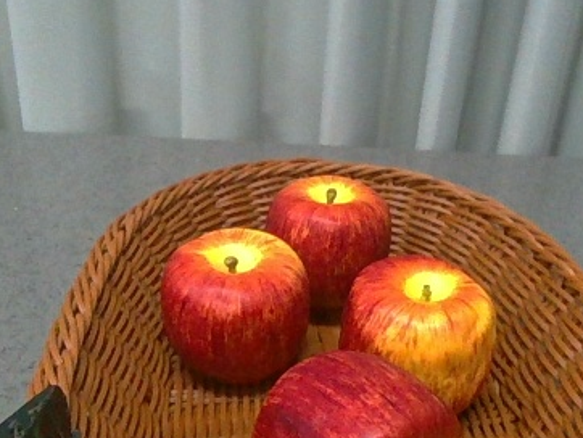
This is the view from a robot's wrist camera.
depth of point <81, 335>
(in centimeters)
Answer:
I'd estimate 25.2 cm.
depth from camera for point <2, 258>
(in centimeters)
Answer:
42.8 cm, roughly.
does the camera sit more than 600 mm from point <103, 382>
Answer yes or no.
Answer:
no
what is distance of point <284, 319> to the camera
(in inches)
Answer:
I'd say 11.2 in.
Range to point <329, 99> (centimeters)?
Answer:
Depth: 65.0 cm.
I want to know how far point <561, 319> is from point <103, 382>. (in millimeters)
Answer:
Roughly 209 mm.
